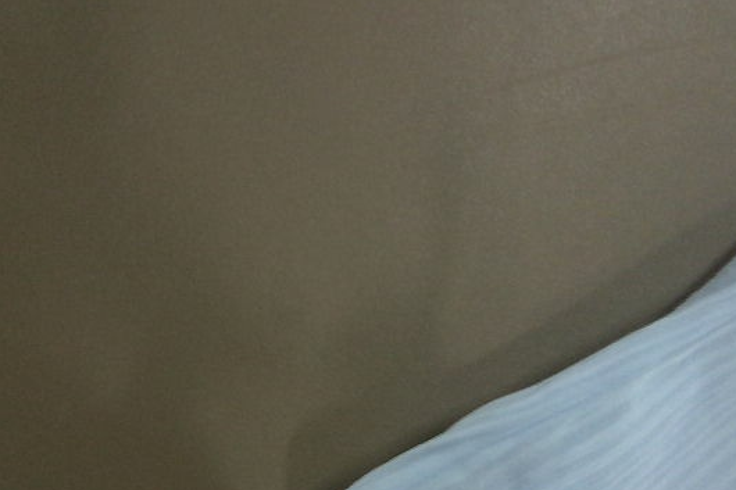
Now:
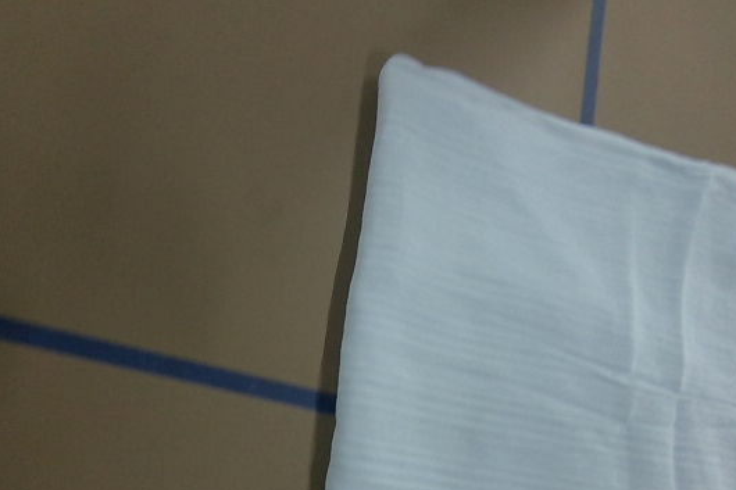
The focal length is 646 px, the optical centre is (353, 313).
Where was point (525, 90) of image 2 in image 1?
out of view
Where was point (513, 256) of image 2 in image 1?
out of view
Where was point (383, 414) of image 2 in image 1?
out of view
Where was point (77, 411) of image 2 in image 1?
out of view
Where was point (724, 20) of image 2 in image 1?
out of view
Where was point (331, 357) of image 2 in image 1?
out of view
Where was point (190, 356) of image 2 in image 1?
out of view
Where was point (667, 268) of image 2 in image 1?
out of view
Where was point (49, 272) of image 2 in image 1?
out of view
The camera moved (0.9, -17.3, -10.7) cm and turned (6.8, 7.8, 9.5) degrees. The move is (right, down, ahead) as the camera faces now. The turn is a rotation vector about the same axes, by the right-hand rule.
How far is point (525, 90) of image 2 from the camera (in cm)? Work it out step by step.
Match in image 1: out of view, so can't triangulate
Estimated depth ≈ 38.1 cm
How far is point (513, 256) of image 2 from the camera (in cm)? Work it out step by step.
Match in image 1: out of view, so can't triangulate
Estimated depth ≈ 35.6 cm
